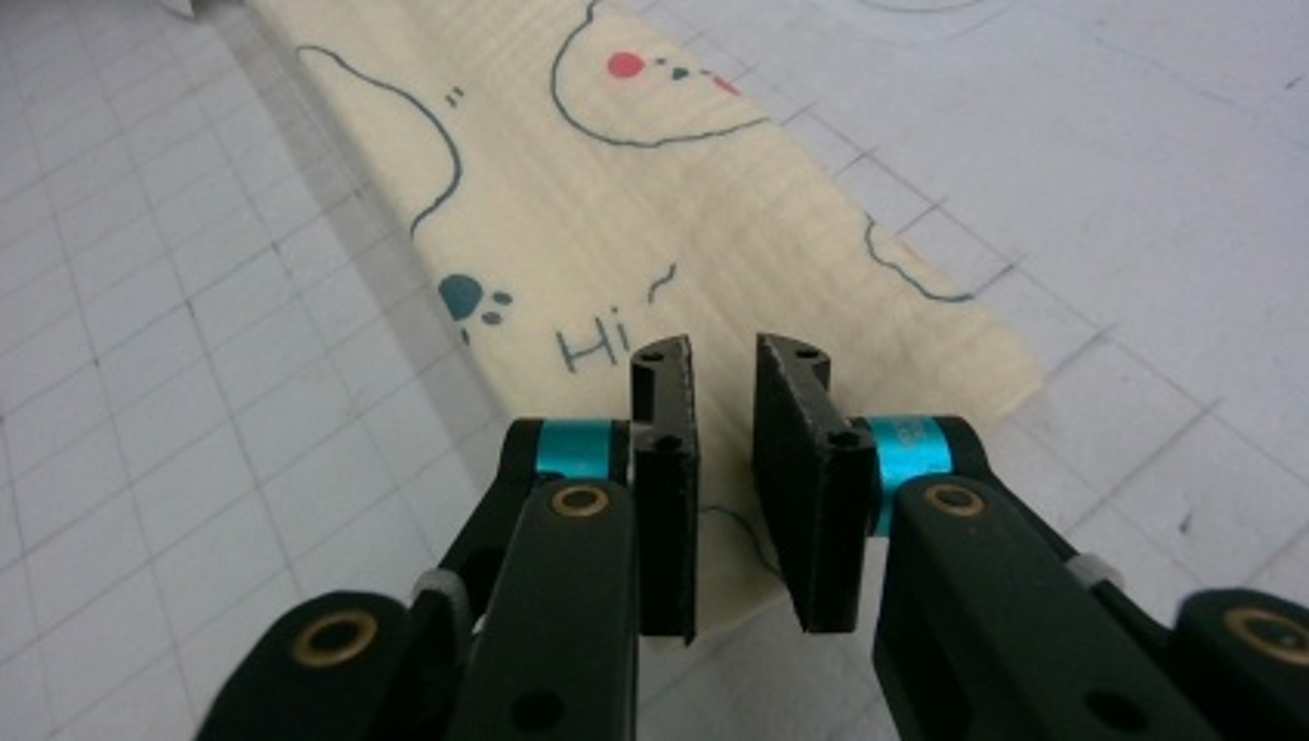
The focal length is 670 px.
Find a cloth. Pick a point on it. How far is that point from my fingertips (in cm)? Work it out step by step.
Where the fingertips would meet: pixel (706, 408), depth ~ 11.2 cm
Cloth: pixel (625, 220), depth ~ 14.0 cm
Forward = object depth - fingertip depth = 14.0 - 11.2 = 2.8 cm
Right of the fingertips ~ -1.5 cm
Down from the fingertips ~ -3.8 cm
Distance = sqrt(forward**2 + right**2 + down**2) = sqrt(2.8**2 + (-1.5)**2 + (-3.8)**2) = 5.0 cm
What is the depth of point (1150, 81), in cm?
14.1
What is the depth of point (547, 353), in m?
0.12
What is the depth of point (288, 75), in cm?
19.5
